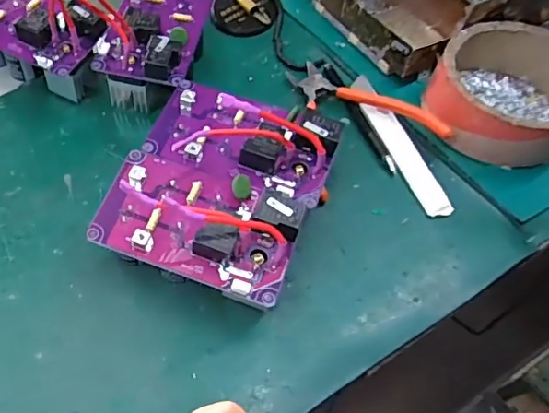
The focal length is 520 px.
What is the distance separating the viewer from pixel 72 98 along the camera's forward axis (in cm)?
47.0

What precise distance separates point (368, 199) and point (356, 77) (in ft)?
0.444

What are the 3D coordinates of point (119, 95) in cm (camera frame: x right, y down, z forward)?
(-14.5, -10.3, 46.7)

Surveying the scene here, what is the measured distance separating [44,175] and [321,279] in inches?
9.89

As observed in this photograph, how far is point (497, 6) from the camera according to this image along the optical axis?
524 mm

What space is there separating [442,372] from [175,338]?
84.5cm

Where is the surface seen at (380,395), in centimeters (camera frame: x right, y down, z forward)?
(21.0, 40.2, 116.7)

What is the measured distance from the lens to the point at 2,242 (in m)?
0.393

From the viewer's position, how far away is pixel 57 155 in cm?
44.6

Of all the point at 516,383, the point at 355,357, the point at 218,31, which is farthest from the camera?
the point at 516,383

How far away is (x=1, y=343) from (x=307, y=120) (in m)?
0.283

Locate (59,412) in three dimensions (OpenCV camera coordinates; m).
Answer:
(-0.150, 0.145, 0.337)

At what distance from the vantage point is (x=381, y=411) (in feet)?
3.845

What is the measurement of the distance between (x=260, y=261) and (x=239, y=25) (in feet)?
0.983

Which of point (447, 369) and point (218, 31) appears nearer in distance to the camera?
point (218, 31)

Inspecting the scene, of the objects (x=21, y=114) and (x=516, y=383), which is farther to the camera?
(x=516, y=383)

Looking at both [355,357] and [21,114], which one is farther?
[21,114]

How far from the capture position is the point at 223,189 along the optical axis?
1.265ft

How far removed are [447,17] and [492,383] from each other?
30.65 inches

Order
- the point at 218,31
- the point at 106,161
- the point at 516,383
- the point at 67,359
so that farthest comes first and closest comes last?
the point at 516,383 > the point at 218,31 > the point at 106,161 > the point at 67,359

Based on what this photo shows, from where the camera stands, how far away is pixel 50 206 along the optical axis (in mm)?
418

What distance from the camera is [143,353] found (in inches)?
14.36

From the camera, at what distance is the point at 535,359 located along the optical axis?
1.051 metres
